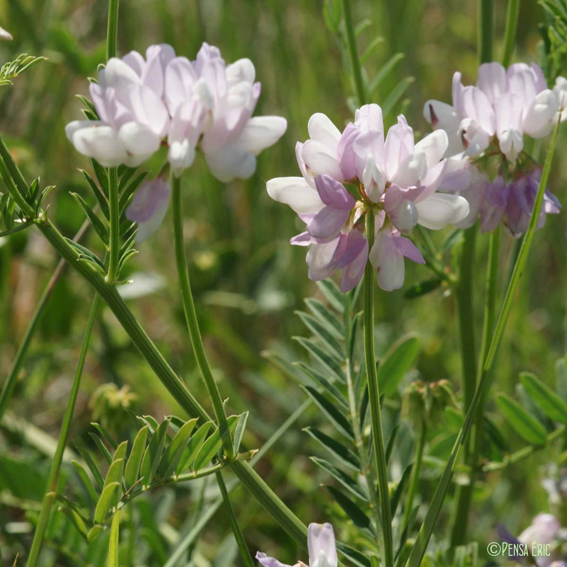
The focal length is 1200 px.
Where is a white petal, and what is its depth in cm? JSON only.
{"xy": [387, 262], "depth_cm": 19.9}
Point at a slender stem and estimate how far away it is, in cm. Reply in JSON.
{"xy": [478, 419], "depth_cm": 25.7}
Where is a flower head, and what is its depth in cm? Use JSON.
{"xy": [177, 113], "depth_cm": 19.3}
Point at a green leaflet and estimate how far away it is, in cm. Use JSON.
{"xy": [397, 363], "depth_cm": 28.2}
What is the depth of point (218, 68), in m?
0.197
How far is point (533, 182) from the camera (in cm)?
23.1
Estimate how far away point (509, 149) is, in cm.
22.6
